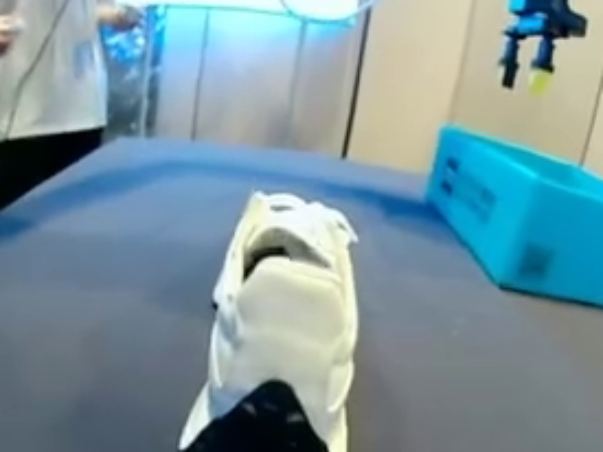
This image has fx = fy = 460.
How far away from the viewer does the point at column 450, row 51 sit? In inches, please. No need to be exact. approx. 86 inches
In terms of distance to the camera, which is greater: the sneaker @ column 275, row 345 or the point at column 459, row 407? the point at column 459, row 407
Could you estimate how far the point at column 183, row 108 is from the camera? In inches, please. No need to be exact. approx. 86 inches
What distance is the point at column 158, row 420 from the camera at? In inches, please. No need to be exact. approx. 10 inches
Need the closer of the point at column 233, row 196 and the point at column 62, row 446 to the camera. the point at column 62, row 446
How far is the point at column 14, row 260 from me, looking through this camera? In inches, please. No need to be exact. approx. 16 inches
